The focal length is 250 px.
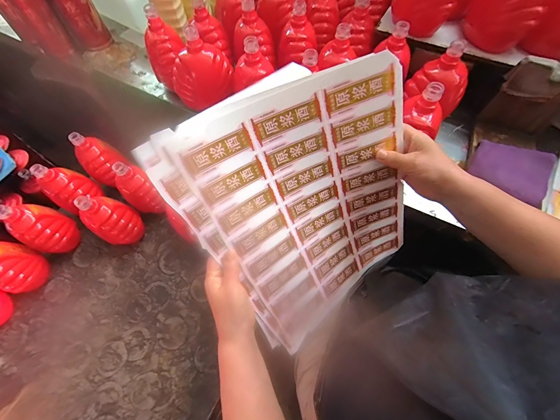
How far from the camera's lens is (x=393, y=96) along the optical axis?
1.125ft

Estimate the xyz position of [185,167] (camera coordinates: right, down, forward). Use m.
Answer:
(-0.120, -0.054, 0.321)

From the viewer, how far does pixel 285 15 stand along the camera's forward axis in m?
0.627

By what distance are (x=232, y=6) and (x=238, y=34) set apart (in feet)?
0.314

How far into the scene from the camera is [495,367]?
19.1cm

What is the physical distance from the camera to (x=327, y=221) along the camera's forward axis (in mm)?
455

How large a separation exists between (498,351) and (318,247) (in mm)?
286

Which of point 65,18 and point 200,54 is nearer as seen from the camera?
point 200,54

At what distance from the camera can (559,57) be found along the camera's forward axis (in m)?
0.490

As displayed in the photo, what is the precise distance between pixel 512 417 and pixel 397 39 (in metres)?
0.562

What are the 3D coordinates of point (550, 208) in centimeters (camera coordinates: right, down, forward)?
(50.8, -0.4, 47.5)

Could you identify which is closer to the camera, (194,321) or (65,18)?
(194,321)

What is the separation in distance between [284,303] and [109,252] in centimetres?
49.4

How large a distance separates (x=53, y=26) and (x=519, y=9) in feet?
3.339

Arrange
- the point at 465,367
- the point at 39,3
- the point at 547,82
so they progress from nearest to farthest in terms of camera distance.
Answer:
the point at 465,367
the point at 547,82
the point at 39,3

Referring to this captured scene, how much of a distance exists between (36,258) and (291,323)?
24.24 inches

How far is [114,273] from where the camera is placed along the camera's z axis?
0.633 metres

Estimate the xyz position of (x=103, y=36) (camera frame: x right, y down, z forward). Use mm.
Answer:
(-490, -483, 701)

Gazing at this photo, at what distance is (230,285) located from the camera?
1.202 feet

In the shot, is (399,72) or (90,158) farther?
(90,158)

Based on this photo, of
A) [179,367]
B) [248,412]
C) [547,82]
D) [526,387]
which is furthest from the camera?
[179,367]

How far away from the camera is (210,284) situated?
37.1cm

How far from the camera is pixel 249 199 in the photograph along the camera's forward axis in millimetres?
374
